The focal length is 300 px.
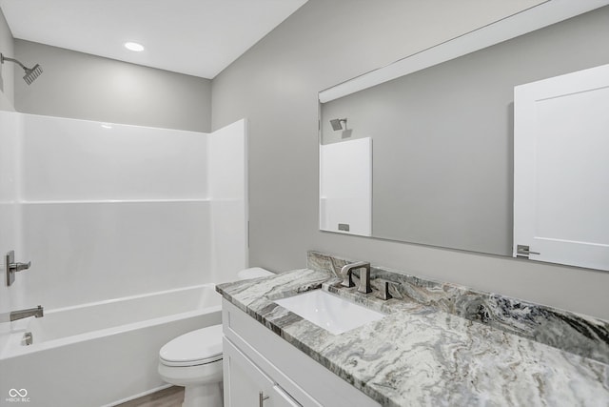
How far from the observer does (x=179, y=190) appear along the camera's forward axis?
10.0ft

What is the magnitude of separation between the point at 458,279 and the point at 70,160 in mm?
2971

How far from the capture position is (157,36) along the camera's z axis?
7.55ft

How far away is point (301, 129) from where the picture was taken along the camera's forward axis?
194cm

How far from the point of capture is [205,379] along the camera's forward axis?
1.71 metres

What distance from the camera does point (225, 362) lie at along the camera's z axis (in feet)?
4.76

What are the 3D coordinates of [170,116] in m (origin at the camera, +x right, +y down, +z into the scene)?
(-1.34, -0.87, 3.03)

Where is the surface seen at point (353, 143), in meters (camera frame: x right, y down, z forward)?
(0.26, -0.32, 1.62)

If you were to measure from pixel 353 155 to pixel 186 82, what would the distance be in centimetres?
229

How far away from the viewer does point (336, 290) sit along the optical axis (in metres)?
1.42

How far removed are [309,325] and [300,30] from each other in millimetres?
1755

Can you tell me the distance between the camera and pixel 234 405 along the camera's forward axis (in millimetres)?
1373

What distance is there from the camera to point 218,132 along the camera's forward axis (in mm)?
3012

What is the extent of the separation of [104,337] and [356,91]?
83.7 inches

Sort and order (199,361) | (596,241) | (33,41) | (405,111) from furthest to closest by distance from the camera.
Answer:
(33,41), (199,361), (405,111), (596,241)

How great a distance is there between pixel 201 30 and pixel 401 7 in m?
1.53

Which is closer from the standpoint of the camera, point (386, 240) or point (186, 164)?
point (386, 240)

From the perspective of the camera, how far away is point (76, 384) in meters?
1.84

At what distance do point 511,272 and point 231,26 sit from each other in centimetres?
223

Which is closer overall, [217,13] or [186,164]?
[217,13]

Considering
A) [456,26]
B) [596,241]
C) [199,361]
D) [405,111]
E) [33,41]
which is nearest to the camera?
[596,241]

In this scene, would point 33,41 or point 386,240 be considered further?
point 33,41

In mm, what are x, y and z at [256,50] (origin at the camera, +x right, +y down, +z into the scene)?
(-378, -1198, 2385)
